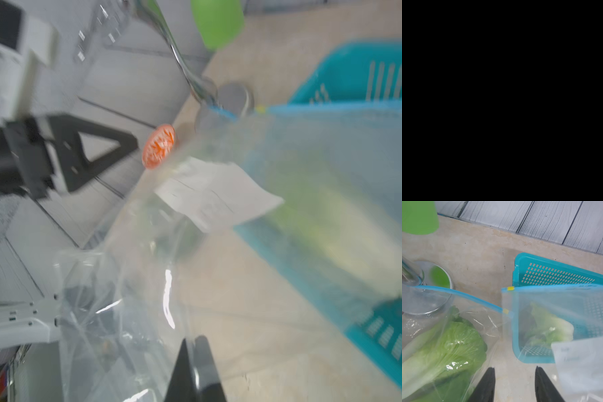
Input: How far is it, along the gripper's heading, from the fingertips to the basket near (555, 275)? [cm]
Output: 29.7
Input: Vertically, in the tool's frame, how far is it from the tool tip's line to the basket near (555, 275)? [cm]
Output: up: 1.1
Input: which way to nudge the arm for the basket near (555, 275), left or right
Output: right
